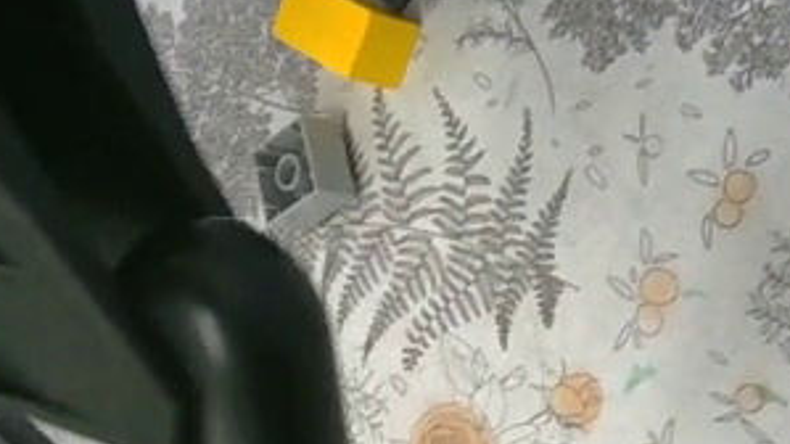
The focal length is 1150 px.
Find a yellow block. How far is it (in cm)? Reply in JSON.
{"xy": [355, 38], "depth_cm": 39.4}
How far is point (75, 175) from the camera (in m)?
0.196
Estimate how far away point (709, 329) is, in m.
0.322
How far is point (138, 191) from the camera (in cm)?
19.0
